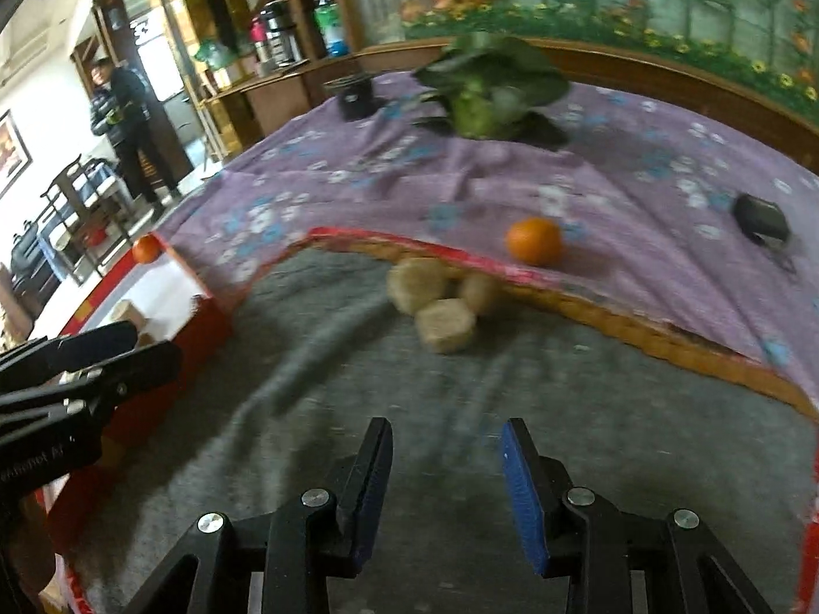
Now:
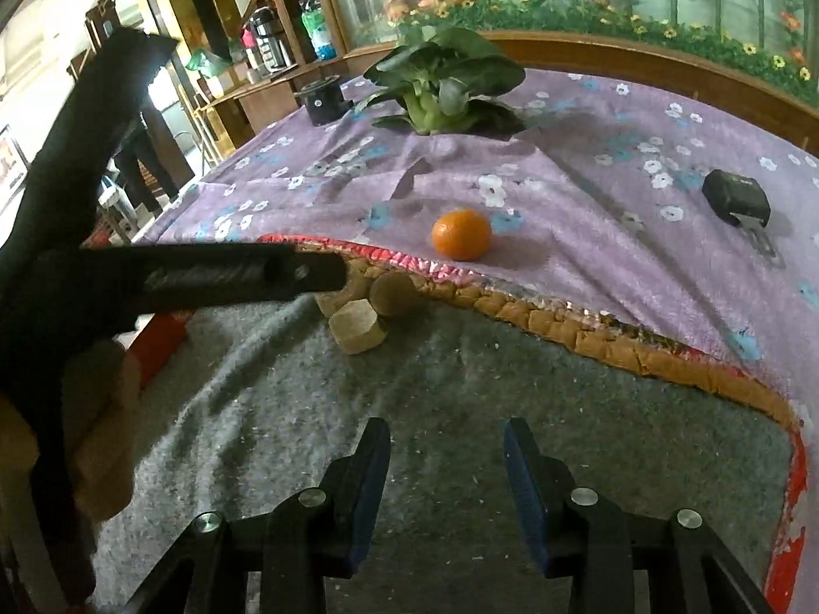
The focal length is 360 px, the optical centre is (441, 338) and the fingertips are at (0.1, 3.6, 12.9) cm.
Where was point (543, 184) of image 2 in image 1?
[603, 198]
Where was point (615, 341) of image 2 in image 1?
[679, 345]
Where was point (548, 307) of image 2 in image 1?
[621, 313]
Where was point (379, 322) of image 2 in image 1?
[472, 321]
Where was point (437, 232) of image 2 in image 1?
[514, 237]
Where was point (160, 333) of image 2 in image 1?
[205, 326]
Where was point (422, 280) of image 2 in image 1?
[502, 282]
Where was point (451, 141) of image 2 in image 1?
[501, 148]
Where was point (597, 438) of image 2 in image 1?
[670, 428]
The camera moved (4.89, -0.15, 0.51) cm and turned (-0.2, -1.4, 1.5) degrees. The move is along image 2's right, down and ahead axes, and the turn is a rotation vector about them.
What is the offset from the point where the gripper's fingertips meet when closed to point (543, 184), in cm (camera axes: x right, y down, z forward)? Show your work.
Match in image 1: (603, 198)
Lens distortion: too large to triangulate
Depth by eye: about 20.7 cm
Right of the camera: about 6.5 cm
Down from the camera: about -9.8 cm
Offset = (right, down, depth) - fingertips = (6.5, -9.8, 20.7) - (0.1, 3.6, 12.9) = (6.4, -13.4, 7.8) cm
Is that point where the fingertips would close? no
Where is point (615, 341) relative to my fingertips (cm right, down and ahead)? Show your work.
Match in image 1: (679, 345)
Lens distortion: too large to triangulate
Depth by eye: about 14.9 cm
Right of the camera: about 7.8 cm
Down from the camera: about 0.1 cm
Offset = (right, down, depth) - fingertips = (7.8, 0.1, 14.9) - (0.1, 3.6, 12.9) = (7.7, -3.5, 2.0) cm
Is that point where the fingertips would close? no
